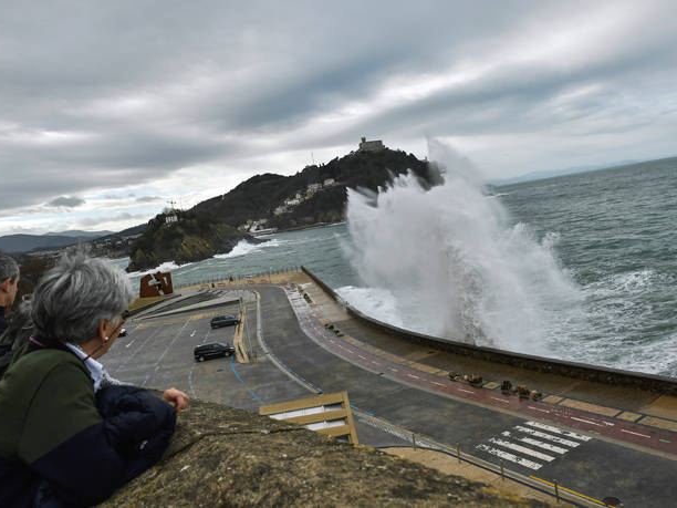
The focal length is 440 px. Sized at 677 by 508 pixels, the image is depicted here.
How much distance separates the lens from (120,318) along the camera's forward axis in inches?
105

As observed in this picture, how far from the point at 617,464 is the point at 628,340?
16069 millimetres

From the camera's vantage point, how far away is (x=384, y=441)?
16.6 metres

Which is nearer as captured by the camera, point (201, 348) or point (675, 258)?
point (201, 348)

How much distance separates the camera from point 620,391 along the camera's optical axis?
18.5 meters

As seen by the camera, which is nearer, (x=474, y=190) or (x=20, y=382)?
(x=20, y=382)

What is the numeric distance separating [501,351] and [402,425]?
8.03 meters

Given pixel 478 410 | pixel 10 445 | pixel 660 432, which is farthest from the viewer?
pixel 478 410

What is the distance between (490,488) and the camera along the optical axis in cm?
242

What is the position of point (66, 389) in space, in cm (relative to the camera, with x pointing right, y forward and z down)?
(-125, 196, 62)

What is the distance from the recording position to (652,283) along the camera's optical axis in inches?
1478

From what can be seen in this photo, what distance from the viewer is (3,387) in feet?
6.16

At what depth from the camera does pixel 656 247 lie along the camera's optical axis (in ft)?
162

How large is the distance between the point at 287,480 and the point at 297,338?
1283 inches

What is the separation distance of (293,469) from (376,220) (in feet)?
169

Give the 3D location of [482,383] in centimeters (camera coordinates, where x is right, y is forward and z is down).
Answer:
(683, 2097, 615)

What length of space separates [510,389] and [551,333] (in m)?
12.9

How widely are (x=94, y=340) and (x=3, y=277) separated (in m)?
2.60

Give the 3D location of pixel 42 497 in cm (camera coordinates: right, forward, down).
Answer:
(-135, 193, 111)

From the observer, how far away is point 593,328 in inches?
1180

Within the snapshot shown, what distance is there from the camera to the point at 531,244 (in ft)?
194

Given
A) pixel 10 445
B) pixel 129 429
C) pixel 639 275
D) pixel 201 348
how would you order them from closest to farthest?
pixel 10 445 → pixel 129 429 → pixel 201 348 → pixel 639 275

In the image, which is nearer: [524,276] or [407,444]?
[407,444]
